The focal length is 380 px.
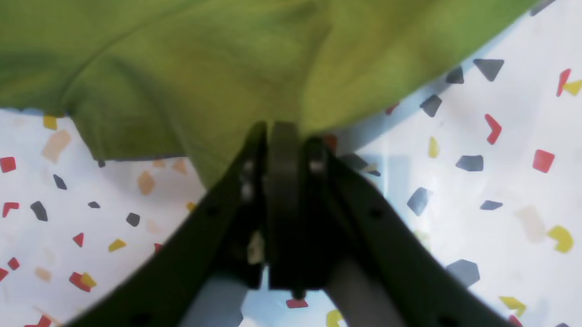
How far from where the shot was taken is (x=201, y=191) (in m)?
0.170

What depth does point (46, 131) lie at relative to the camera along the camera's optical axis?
0.173m

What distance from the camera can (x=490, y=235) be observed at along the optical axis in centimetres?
15.8

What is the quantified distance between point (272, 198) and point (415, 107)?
0.085 meters

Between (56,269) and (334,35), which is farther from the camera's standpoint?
(56,269)

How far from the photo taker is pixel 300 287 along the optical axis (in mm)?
98

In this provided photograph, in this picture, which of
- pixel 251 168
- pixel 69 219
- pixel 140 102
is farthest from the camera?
pixel 69 219

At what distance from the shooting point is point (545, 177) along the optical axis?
0.150m

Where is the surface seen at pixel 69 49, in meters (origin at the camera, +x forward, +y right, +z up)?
(0.147, -0.084, 0.043)

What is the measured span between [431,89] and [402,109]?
0.042ft

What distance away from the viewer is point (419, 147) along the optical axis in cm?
15.4

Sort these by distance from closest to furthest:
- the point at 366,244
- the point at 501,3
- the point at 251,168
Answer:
the point at 366,244 < the point at 251,168 < the point at 501,3

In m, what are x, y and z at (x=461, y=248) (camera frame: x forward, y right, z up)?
(0.161, 0.073, -0.037)

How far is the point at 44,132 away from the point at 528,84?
7.99 inches

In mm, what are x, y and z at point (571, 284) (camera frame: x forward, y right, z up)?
(158, 119, -52)

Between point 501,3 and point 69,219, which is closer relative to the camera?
point 501,3

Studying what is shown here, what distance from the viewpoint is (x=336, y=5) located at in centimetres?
13.1

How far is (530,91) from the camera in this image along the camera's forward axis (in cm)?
14.4

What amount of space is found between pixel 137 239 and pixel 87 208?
0.089 feet

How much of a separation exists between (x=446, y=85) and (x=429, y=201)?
4.7 centimetres

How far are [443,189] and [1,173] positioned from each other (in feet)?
0.663

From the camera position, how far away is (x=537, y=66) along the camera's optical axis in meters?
0.142

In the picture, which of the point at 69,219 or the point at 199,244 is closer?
the point at 199,244
